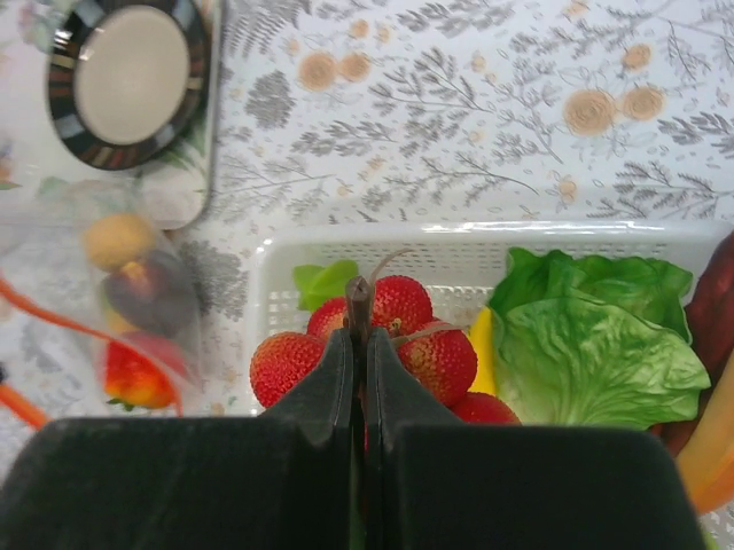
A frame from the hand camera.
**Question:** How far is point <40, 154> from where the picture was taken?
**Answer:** 57.2 centimeters

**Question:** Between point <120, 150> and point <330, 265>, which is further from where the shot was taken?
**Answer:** point <120, 150>

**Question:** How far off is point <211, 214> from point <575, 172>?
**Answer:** 36.9 centimeters

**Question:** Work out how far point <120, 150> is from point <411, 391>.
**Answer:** 53.0 centimeters

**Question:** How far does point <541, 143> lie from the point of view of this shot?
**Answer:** 39.3 centimeters

